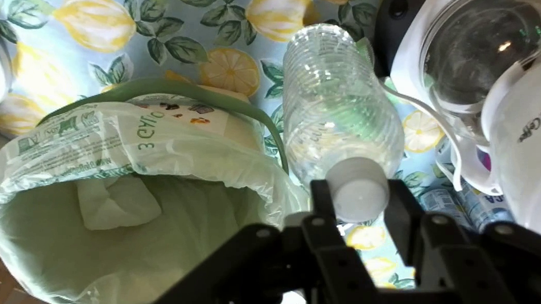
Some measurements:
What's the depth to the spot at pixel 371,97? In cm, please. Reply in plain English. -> The spot at pixel 371,97 is at a depth of 19.9 centimetres.
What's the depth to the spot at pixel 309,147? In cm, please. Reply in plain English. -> The spot at pixel 309,147 is at a depth of 19.5 centimetres.
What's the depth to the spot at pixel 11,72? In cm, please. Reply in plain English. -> The spot at pixel 11,72 is at a depth of 50.5 centimetres.
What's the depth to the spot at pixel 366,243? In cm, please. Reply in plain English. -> The spot at pixel 366,243 is at a depth of 67.1 centimetres.
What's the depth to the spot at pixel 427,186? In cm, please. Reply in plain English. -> The spot at pixel 427,186 is at a depth of 59.9 centimetres.
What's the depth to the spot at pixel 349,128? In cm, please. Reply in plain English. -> The spot at pixel 349,128 is at a depth of 18.7 centimetres.
